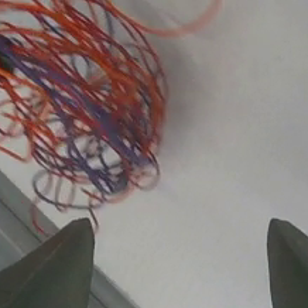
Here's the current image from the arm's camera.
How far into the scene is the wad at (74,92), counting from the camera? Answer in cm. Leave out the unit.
23.5

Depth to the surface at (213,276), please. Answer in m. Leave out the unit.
0.313

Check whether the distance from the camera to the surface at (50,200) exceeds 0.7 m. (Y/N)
N.

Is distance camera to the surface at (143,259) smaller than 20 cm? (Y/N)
N.

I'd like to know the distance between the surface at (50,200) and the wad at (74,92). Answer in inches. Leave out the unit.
6.3

